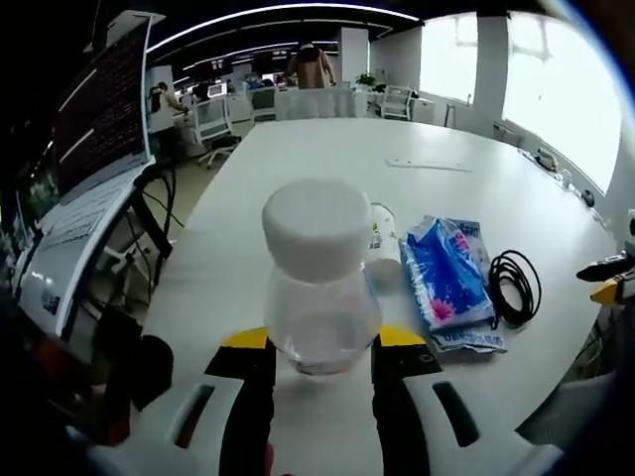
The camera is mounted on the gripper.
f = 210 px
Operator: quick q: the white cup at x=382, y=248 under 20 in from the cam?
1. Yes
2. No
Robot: 1. Yes
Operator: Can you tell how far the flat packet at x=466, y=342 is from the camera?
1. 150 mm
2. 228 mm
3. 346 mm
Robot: 1. 150 mm
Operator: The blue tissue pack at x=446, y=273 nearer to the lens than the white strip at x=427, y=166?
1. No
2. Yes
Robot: 2. Yes
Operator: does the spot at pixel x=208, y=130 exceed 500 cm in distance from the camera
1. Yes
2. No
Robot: 2. No
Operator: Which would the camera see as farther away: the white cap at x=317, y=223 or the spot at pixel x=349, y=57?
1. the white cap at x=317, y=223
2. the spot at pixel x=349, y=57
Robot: 2. the spot at pixel x=349, y=57
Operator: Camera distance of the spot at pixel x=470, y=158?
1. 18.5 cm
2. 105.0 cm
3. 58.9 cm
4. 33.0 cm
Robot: 3. 58.9 cm
